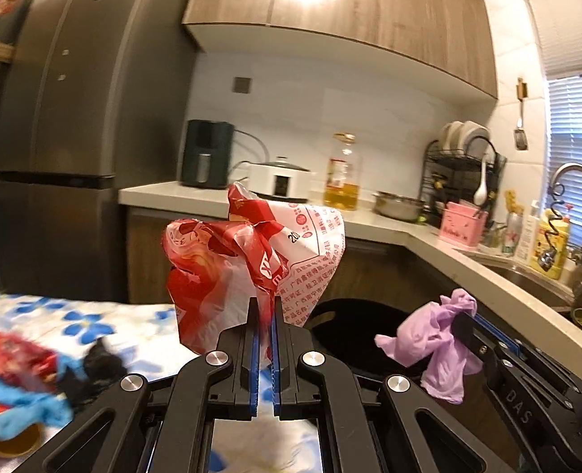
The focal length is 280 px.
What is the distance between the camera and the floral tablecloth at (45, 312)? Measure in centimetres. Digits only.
31.0
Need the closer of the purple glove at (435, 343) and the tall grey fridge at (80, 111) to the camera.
purple glove
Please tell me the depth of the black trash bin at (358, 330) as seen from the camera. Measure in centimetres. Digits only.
49.0
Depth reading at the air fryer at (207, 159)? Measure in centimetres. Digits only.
105.6
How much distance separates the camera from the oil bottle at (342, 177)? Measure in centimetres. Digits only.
115.0
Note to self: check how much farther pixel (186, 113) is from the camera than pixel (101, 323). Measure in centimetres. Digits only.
89.7
